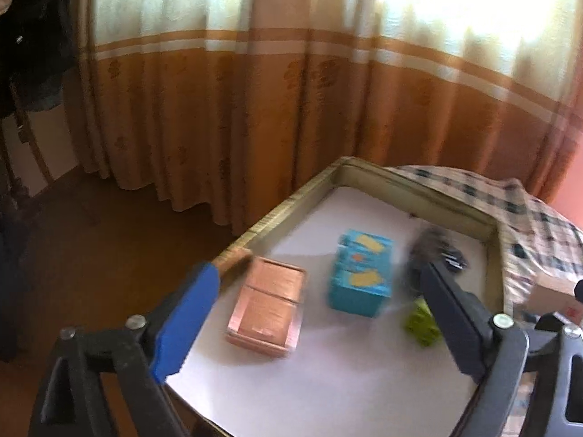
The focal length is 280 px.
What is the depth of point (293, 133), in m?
0.759
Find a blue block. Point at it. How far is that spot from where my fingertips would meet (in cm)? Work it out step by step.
Where the fingertips would meet: pixel (318, 261), depth ≈ 13.1 cm
Blue block: pixel (360, 286), depth ≈ 18.3 cm
Ahead = object depth - fingertip depth = 18.3 - 13.1 = 5.2 cm
Right of the fingertips ≈ 3.0 cm
Down from the fingertips ≈ 3.3 cm
Straight-line distance = √(ahead² + right² + down²) = √(5.2² + 3.0² + 3.3²) = 6.9 cm
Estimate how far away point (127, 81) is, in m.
0.840
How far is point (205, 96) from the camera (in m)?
0.780
